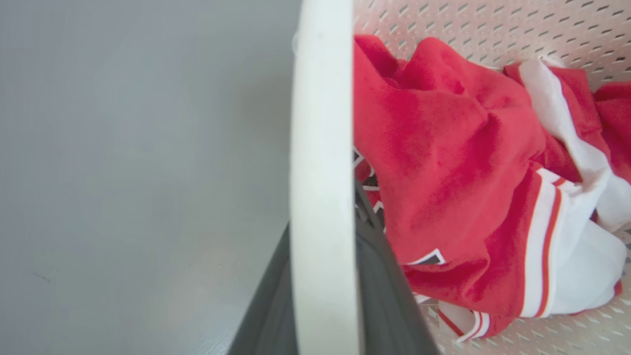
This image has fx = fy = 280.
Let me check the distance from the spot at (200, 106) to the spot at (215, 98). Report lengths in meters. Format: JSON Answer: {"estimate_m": 0.014}
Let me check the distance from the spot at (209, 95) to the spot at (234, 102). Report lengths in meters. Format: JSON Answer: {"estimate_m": 0.022}
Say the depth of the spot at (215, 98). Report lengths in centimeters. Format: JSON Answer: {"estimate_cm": 23.0}
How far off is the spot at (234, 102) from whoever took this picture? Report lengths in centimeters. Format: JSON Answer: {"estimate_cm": 23.0}
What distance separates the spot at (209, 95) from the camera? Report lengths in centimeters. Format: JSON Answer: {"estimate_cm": 22.9}
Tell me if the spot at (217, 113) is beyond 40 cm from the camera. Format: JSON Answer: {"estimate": false}
